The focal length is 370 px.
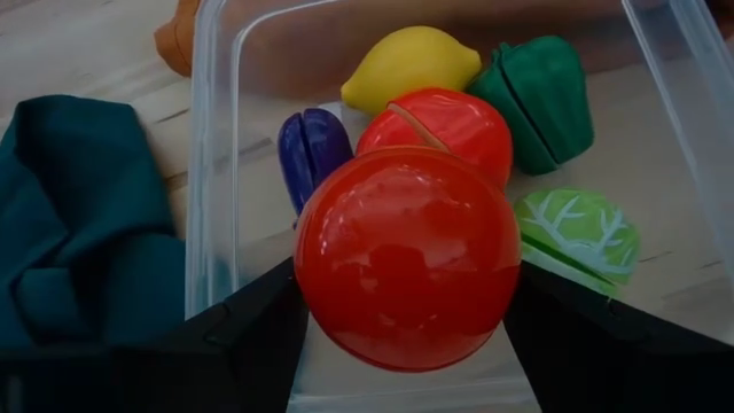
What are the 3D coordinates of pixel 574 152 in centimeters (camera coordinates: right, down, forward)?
(8.3, -2.4, 14.9)

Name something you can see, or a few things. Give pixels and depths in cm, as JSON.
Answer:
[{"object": "green pepper", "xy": [539, 98], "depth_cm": 14.3}, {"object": "yellow lemon", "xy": [410, 65], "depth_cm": 15.4}]

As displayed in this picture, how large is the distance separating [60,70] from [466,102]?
10.24 inches

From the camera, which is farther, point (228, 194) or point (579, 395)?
point (228, 194)

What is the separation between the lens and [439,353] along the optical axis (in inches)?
3.02

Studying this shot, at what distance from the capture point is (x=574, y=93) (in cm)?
14.2

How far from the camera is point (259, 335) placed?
70 millimetres

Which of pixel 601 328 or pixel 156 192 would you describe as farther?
pixel 156 192

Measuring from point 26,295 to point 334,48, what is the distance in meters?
0.162

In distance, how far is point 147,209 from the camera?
0.180 meters

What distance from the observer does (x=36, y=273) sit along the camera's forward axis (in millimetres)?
142

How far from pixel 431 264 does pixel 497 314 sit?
0.067 ft

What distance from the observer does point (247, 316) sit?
6.9 centimetres

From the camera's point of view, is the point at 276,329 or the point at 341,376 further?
the point at 341,376

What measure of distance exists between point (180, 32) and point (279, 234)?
12.2 cm

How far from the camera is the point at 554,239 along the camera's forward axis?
125 millimetres

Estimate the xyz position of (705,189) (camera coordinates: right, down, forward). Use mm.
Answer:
(151, -9, 165)

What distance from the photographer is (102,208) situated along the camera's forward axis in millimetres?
180
